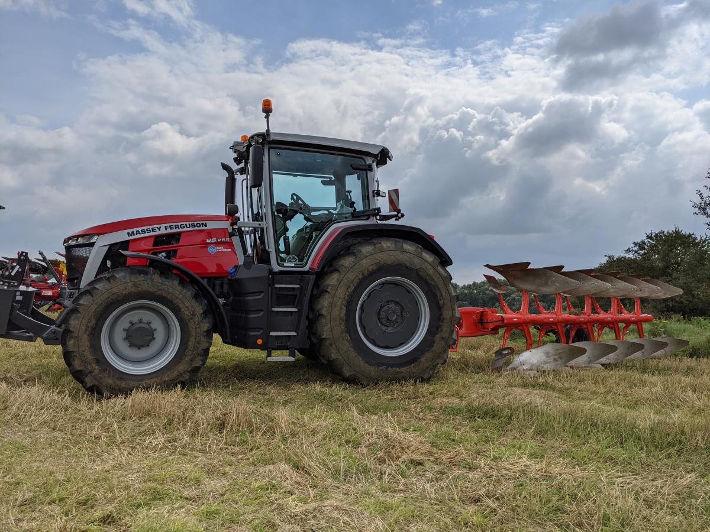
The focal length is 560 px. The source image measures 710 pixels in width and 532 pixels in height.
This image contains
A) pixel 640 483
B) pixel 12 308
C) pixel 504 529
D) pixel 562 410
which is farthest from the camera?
pixel 12 308

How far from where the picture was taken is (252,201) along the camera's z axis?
5.76 metres

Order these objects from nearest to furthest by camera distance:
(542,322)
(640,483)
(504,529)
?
(504,529) < (640,483) < (542,322)

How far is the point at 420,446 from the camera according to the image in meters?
3.44

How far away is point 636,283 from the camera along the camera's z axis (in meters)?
8.20

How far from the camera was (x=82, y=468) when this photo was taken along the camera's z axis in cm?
312

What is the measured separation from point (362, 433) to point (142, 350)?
95.5 inches

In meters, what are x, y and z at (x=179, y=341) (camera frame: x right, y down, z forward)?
(-1.58, 0.68, 5.06)

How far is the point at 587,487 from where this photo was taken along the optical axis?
2830 mm

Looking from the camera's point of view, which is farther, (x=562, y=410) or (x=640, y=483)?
(x=562, y=410)

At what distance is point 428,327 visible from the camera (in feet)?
19.1

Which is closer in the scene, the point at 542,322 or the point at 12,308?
the point at 12,308

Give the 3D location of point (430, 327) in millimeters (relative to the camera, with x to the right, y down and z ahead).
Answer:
(781, 634, 5820)

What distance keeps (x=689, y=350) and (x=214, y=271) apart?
701cm

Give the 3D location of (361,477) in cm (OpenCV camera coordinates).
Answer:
(3, 113, 298)

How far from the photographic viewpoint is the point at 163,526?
2.40 meters

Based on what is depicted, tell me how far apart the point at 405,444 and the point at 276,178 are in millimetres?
3138

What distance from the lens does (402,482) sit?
294cm

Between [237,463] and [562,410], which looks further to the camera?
[562,410]

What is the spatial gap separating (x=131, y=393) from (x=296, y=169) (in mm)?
2628

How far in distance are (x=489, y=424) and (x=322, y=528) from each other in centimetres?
196

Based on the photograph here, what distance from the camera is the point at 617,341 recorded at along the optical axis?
23.5ft

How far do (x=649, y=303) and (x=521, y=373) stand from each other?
12.0m
